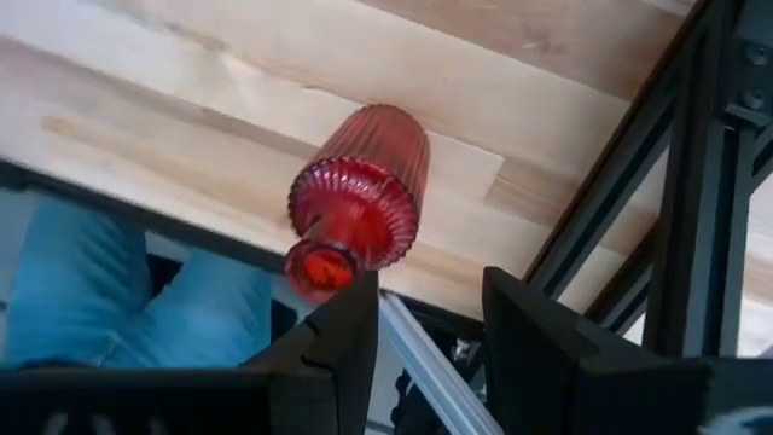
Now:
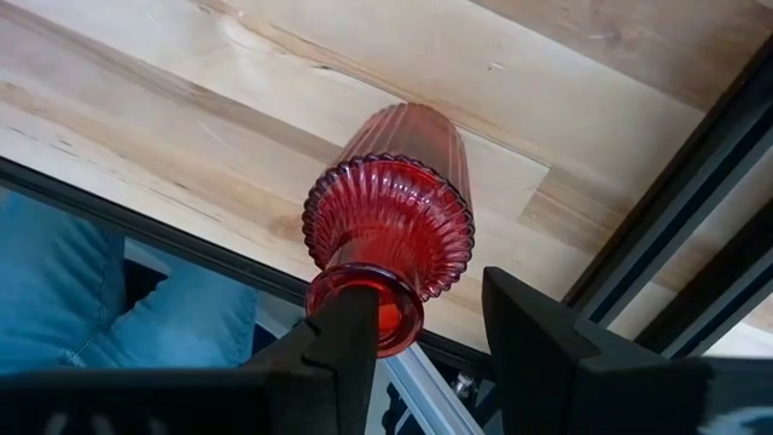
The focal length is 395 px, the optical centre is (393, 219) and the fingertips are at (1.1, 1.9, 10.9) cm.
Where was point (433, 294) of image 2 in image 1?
[385, 264]
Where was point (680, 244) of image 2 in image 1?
[617, 215]
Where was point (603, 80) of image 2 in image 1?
[540, 81]
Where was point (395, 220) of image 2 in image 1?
[351, 207]
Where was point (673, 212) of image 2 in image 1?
[607, 188]
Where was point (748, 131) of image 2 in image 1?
[660, 116]
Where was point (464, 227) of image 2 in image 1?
[406, 209]
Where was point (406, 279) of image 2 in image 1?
[358, 251]
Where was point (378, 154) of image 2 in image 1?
[338, 156]
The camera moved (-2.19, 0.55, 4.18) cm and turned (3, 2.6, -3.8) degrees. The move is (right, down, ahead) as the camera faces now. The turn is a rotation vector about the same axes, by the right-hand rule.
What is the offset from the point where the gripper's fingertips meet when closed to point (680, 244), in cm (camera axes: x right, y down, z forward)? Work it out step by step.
In image 1: (617, 215)
Lens distortion: small
Corrected for the turn = (617, 215) rotated by (-3, -2.6, 3.8) degrees = (593, 249)
Parallax in x = 593 - 680 = -87 px
Pixels from centre = 593 - 393 = 200 px
Depth = (focal length * move right - pixels from centre * move ahead) / parallax = (395 * (-2.19) - 200 * 4.18) / (-87) = (-865.05 - 836) / (-87) = -1701.05 / (-87) = 19.6 cm
Right of the camera ~ 14.5 cm
Down from the camera ~ 1.3 cm
Offset = (right, down, depth) - fingertips = (14.5, 1.3, 19.6) - (1.1, 1.9, 10.9) = (13.4, -0.6, 8.7) cm
Would closing now pinch that exact spot? no
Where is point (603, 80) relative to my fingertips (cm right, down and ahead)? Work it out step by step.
In image 1: (540, 81)
Lens distortion: small
Corrected for the turn = (540, 81) rotated by (-3, -2.6, 3.8) degrees = (526, 115)
Parallax in x = 526 - 603 = -77 px
Pixels from centre = 526 - 393 = 133 px
Depth = (focal length * move right - pixels from centre * move ahead) / parallax = (395 * (-2.19) - 133 * 4.18) / (-77) = (-865.05 - 555.94) / (-77) = -1420.99 / (-77) = 18.5 cm
Right of the camera = (x - centre x) * depth / focal length = (603 - 393) * 18.5 / 395 = 9.8 cm
Down from the camera = (y - centre y) * depth / focal length = (80 - 219) * 18.5 / 395 = -6.5 cm
Offset = (right, down, depth) - fingertips = (9.8, -6.5, 18.5) - (1.1, 1.9, 10.9) = (8.7, -8.4, 7.6) cm
Would closing now pinch that exact spot? no
